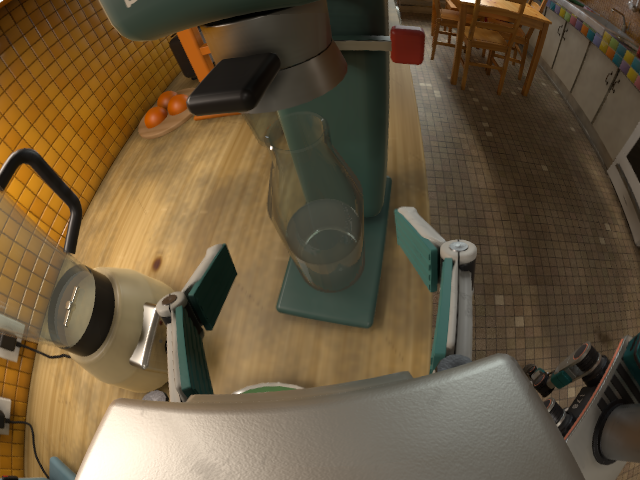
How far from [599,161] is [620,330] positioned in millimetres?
1301

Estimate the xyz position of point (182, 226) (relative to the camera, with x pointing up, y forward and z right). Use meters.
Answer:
(0.023, 0.444, -0.229)

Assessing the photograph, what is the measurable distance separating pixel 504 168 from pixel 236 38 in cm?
185.0

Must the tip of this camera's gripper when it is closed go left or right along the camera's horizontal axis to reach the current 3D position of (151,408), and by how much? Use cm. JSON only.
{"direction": "left", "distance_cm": 3.3}

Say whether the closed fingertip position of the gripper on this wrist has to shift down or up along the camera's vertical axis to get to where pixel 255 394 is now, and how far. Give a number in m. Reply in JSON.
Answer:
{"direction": "down", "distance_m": 0.029}

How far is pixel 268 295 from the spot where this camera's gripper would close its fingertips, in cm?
21.3

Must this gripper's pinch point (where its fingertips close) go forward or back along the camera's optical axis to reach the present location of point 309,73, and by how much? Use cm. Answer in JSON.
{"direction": "back", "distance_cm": 6.0}

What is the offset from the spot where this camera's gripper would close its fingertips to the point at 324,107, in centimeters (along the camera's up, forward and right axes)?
(11.9, 5.4, 0.9)

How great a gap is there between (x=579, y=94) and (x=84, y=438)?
10.586 feet

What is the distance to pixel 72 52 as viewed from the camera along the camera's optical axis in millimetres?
380

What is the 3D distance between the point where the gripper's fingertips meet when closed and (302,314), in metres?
0.180

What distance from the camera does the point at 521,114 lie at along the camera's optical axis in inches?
67.02

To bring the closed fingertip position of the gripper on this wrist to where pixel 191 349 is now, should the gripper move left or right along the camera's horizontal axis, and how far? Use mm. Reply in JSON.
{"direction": "left", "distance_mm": 45}

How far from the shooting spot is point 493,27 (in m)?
1.355

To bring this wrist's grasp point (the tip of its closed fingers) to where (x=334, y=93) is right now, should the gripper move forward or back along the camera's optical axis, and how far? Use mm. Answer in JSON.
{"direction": "forward", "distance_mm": 39}

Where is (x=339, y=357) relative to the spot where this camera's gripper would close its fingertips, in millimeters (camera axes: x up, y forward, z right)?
(-129, 143, 27)

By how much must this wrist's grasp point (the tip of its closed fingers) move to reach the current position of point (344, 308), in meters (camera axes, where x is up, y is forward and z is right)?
(-0.072, 0.154, 0.033)

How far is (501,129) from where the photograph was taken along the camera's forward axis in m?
1.644

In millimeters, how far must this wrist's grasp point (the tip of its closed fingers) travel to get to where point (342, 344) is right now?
191

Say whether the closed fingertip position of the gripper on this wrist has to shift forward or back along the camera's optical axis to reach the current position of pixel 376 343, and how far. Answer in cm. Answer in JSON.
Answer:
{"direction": "forward", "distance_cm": 14.4}
